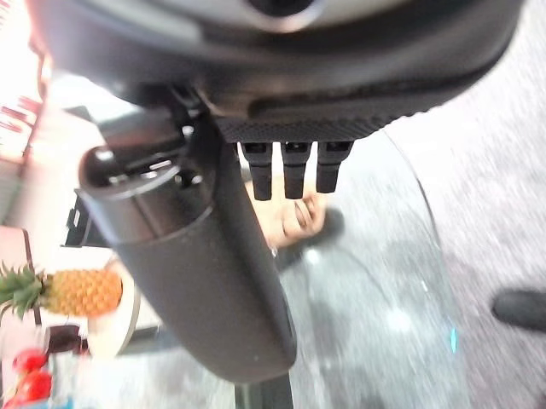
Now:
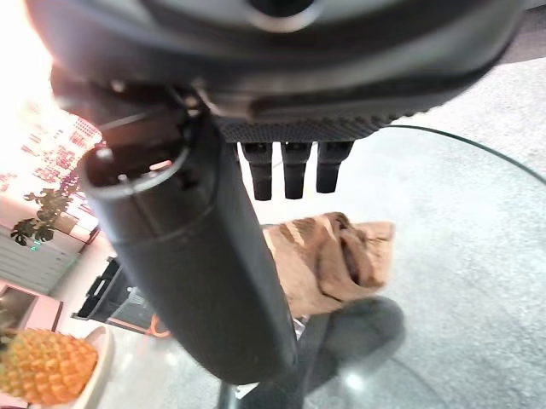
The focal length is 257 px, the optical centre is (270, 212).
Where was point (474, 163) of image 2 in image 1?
hidden
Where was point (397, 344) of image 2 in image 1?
[330, 236]
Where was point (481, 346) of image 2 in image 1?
[380, 233]
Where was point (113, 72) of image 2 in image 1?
on the gripper
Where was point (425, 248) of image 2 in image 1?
[354, 166]
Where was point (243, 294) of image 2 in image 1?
on the gripper
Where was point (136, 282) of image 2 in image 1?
on the gripper
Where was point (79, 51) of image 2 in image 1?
on the gripper
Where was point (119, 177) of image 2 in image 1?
on the gripper
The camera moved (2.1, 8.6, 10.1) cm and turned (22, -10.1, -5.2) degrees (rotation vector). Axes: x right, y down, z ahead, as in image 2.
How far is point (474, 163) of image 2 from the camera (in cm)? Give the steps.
Same point in image 1: hidden, so can't triangulate
Depth ≈ 55.9 cm
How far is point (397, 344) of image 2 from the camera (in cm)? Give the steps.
Same point in image 1: (330, 236)
Lens distortion: small
Without the rotation = (330, 236) rotated by (-22, 10.1, 5.2) degrees = (384, 360)
Shift in y = 360 - 344 = 16 px
Pixels from centre = 360 - 212 = 148 px
Depth = (focal length * move down - pixels from centre * move ahead) / shift = (257 * 8.6 - 148 * 10.1) / 16 = (2210.2 - 1494.8) / 16 = 715.4 / 16 = 44.7 cm
